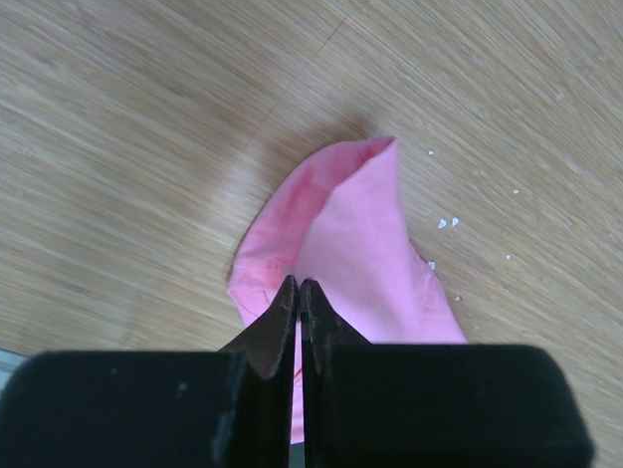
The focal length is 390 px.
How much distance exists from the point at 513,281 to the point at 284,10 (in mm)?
282

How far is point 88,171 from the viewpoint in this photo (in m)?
0.247

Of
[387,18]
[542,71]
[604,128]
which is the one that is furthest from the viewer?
[604,128]

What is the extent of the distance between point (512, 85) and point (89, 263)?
0.317 m

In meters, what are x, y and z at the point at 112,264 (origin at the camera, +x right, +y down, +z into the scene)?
(-0.143, 0.022, 0.278)

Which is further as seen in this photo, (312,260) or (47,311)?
(47,311)

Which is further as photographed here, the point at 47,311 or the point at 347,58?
the point at 47,311

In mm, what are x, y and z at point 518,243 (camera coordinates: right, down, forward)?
(171, 8, 323)

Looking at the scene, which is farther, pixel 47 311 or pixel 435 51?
pixel 47 311

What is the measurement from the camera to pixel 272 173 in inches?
10.43

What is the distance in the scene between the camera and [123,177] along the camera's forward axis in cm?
25.2

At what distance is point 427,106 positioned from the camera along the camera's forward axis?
25.9cm

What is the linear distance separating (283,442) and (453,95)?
0.825ft

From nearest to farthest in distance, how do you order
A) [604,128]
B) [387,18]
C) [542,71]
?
[387,18] → [542,71] → [604,128]

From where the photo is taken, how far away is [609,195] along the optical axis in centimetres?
31.4

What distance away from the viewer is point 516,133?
0.278m

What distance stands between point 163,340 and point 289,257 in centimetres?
12.9

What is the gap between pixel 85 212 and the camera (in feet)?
0.848

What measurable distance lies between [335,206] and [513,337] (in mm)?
257

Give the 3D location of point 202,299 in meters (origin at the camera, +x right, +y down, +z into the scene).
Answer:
(-0.085, 0.051, 0.303)

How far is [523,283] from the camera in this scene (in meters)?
0.343

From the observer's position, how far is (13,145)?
233mm

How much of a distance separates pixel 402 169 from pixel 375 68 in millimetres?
72
